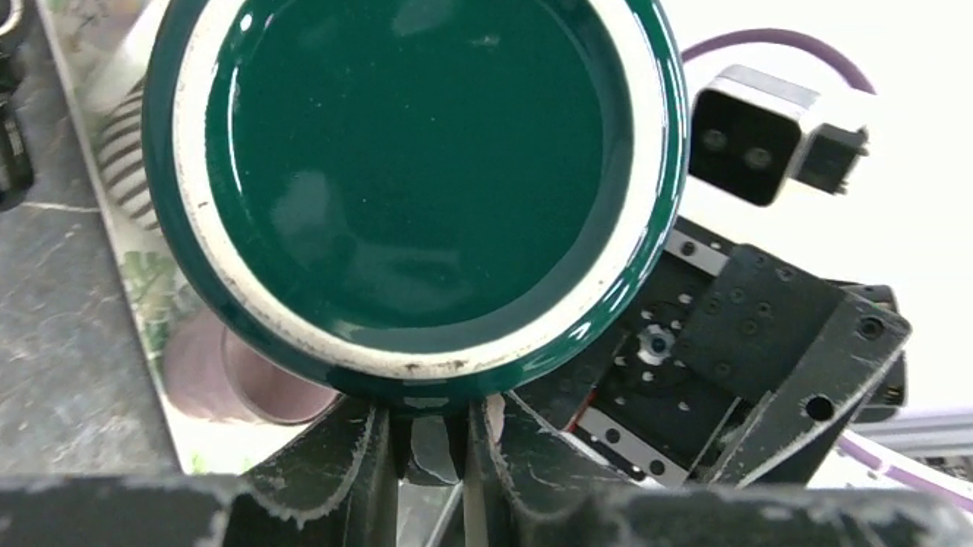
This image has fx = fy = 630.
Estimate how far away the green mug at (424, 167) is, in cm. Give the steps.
Physical span ≈ 7.8 cm
Opposite edges: (147, 167), (685, 167)
Span in the image = 685 - 147 = 538 px
Depth = focal length · physical span / span in the image = 630 · 7.8 / 538 = 9.1 cm
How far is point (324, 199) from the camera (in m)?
0.097
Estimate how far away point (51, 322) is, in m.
0.362
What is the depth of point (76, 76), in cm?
39.7
